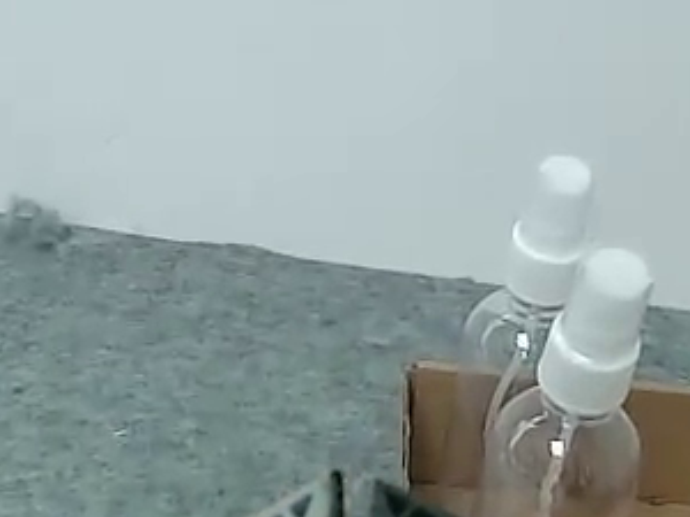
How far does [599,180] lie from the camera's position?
48.6 centimetres

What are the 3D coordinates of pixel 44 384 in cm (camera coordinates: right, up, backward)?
(-11.8, -5.1, -42.4)

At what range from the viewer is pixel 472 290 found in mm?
511

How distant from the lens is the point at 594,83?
0.464 meters

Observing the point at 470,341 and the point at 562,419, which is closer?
the point at 562,419

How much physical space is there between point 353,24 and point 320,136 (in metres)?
0.056

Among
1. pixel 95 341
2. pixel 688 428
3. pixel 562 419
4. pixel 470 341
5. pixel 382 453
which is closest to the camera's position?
pixel 562 419

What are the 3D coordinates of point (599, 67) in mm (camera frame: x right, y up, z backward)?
(113, 85, -460)

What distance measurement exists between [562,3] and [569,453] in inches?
9.80

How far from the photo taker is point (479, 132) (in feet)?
1.582

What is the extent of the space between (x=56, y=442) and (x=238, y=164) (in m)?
0.169

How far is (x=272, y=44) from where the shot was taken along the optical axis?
47.6cm

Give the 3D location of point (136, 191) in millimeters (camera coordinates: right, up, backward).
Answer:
(-100, 32, -522)

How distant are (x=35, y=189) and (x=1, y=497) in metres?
0.200

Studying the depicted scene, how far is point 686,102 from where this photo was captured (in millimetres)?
462

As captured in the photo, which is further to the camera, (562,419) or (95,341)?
(95,341)

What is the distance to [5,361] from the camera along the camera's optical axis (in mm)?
436

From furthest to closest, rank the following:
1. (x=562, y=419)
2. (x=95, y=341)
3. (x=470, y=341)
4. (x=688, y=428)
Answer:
1. (x=95, y=341)
2. (x=688, y=428)
3. (x=470, y=341)
4. (x=562, y=419)

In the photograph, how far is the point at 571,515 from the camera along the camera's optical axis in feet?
0.877

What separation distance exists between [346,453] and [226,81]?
0.614 feet

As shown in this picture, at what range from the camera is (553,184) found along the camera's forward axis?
0.276 m

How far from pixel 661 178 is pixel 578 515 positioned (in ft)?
0.835

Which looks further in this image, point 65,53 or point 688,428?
point 65,53
